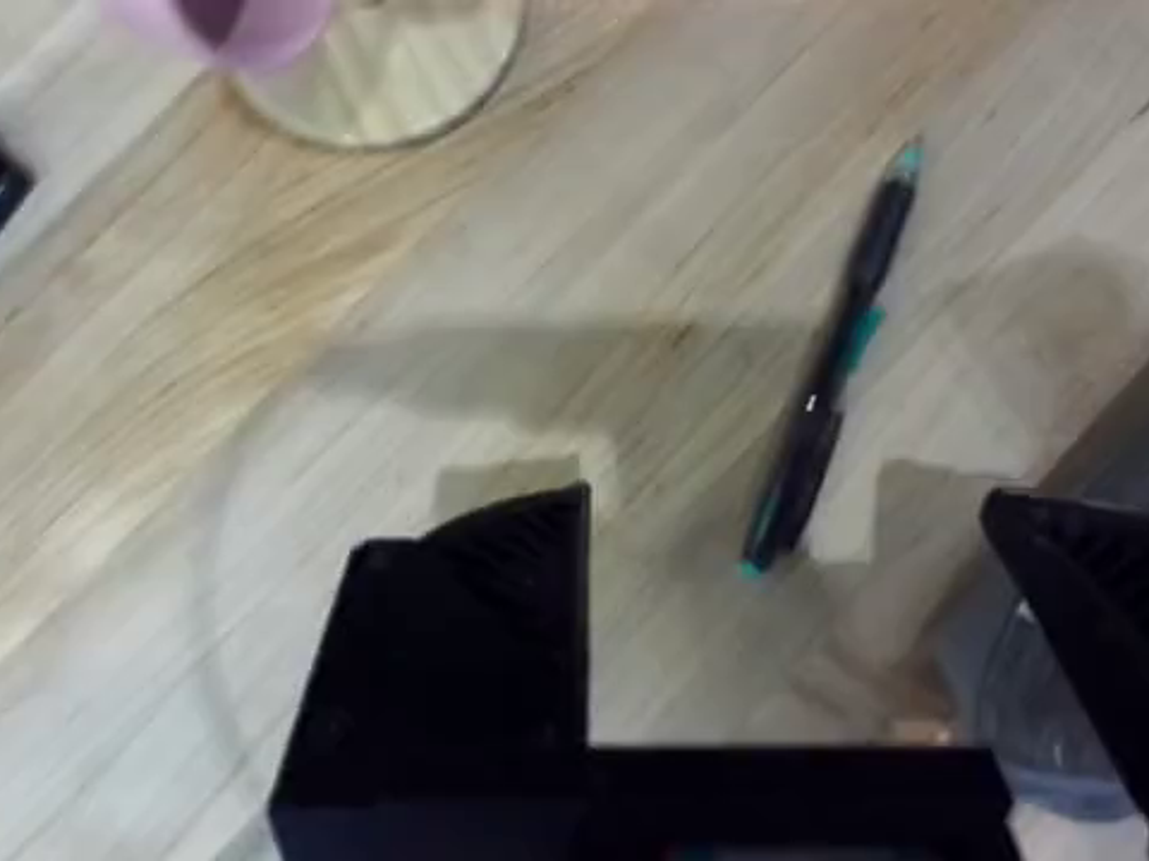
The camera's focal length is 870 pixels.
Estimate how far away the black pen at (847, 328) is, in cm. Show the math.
Real size ≈ 14.7 cm
Opposite edges: (762, 572), (914, 139)
Apparent size = √((914 - 762)² + (572 - 139)²) = 459 px
Depth = focal length · real size / apparent size = 870 · 14.7 / 459 = 27.9 cm
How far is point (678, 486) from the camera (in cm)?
27.8
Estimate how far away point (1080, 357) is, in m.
0.279
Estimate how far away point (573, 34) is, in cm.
28.5
